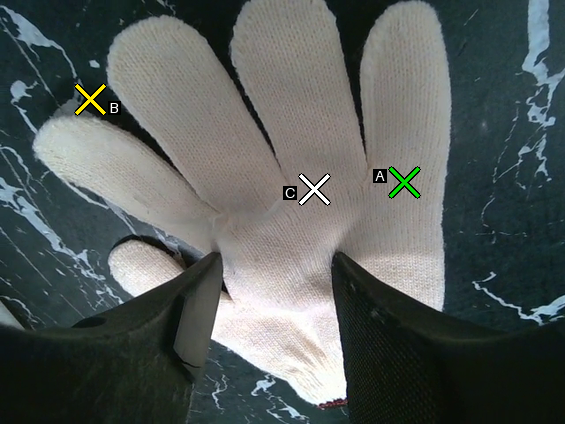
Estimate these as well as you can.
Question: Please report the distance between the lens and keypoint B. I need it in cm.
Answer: Roughly 11.3 centimetres

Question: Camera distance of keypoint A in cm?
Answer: Roughly 11.8 centimetres

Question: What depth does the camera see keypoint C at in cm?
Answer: Roughly 12.3 centimetres

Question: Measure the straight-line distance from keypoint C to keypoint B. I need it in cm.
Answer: Roughly 8.1 centimetres

